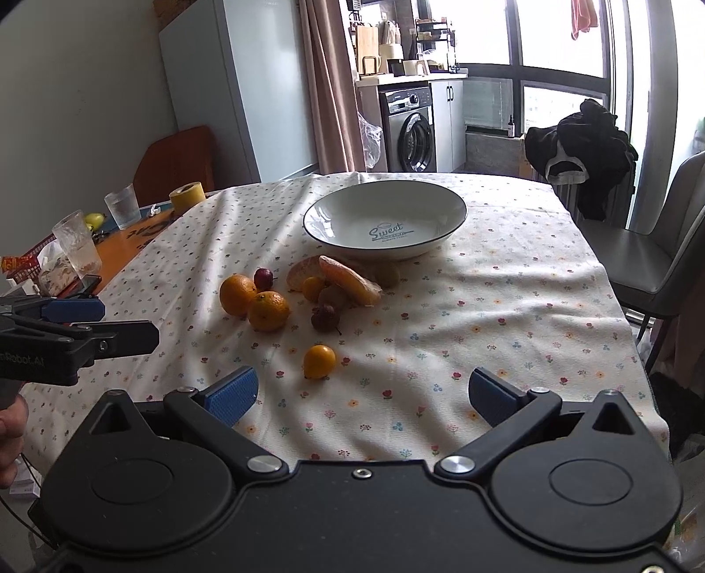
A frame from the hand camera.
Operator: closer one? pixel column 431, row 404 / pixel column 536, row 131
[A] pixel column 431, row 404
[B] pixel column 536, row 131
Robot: A
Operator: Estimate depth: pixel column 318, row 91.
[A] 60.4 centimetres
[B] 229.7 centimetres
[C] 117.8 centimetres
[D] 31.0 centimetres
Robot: C
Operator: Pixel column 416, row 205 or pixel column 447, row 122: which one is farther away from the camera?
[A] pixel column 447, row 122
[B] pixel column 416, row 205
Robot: A
